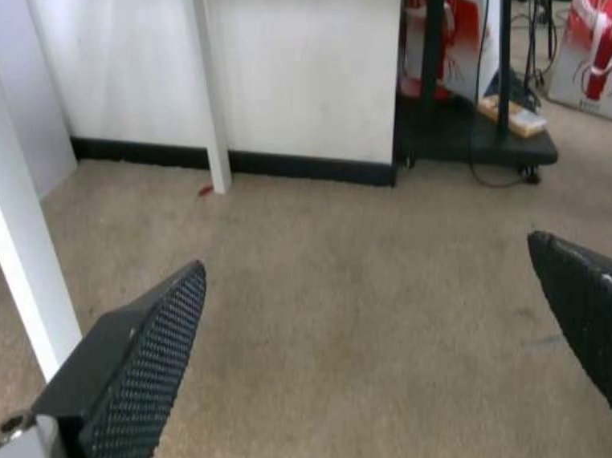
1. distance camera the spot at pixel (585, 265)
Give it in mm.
85
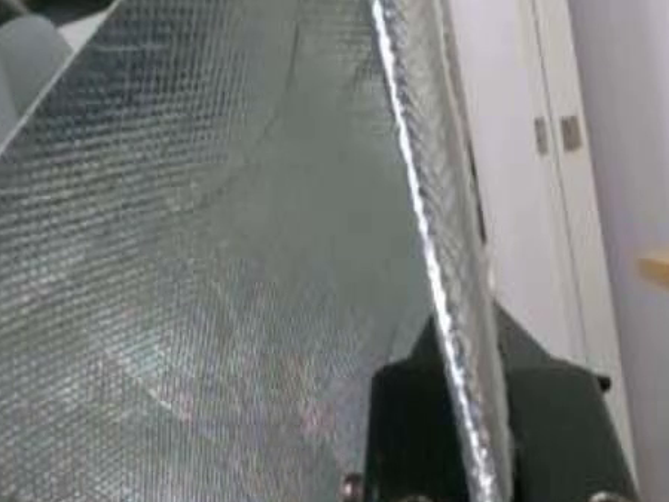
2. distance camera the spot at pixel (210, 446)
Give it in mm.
169
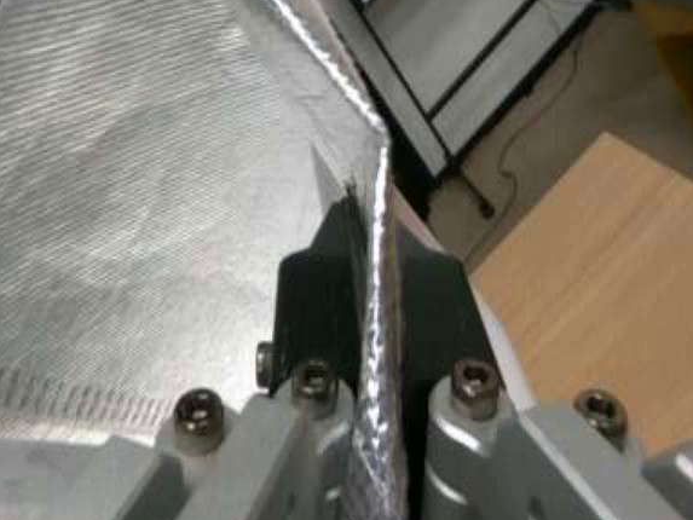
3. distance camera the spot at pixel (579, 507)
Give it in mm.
74
